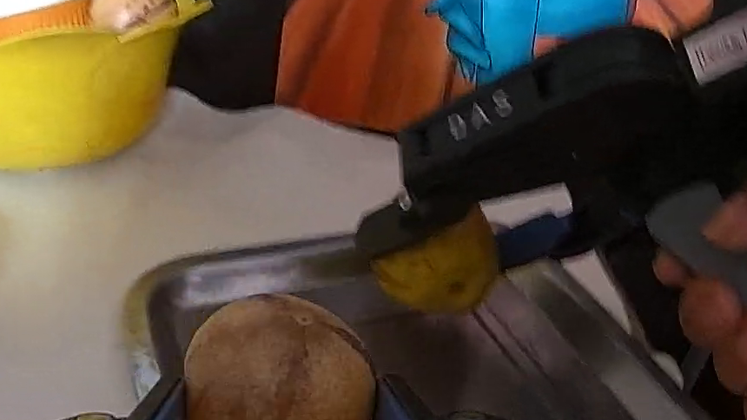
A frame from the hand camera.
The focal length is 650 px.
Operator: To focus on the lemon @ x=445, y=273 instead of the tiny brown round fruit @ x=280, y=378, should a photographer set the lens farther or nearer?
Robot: Farther.
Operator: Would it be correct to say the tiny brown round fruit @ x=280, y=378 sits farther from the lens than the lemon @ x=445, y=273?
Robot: No.
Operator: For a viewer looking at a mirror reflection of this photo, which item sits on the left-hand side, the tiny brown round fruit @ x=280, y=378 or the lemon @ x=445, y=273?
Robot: The lemon.
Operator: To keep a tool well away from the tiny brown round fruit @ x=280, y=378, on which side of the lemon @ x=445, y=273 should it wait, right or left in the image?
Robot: Right.
